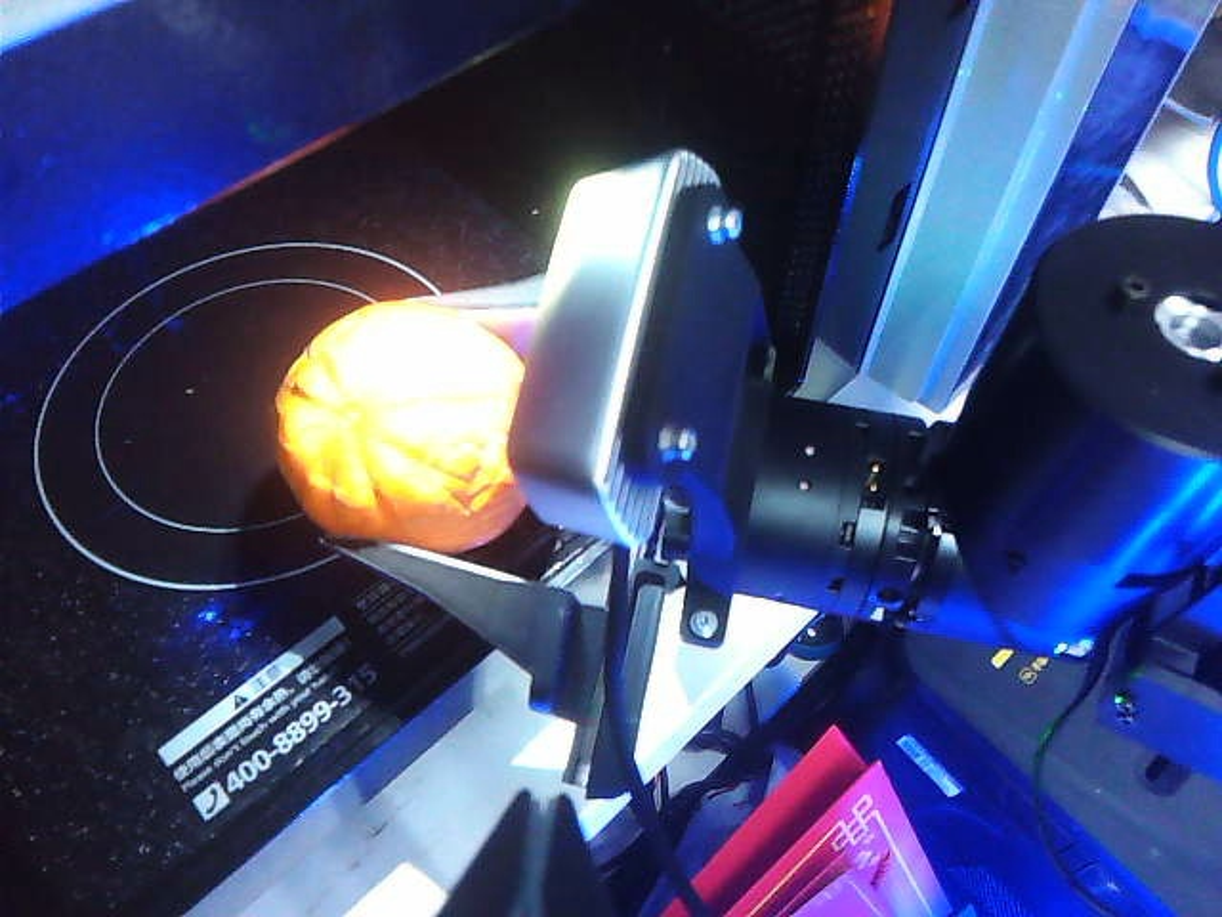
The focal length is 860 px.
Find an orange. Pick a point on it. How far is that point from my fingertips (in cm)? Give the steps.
Where the fingertips would meet: pixel (542, 808), depth ≈ 9.5 cm
Orange: pixel (396, 402), depth ≈ 22.5 cm
Forward = object depth − fingertip depth = 22.5 − 9.5 = 13.0 cm
Right of the fingertips ≈ -5.1 cm
Down from the fingertips ≈ -5.3 cm
Distance = √(forward² + right² + down²) = √(13.0² + (-5.1)² + (-5.3)²) = 14.9 cm
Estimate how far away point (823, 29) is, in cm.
21.7
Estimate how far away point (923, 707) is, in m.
0.58
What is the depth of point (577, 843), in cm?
8.5
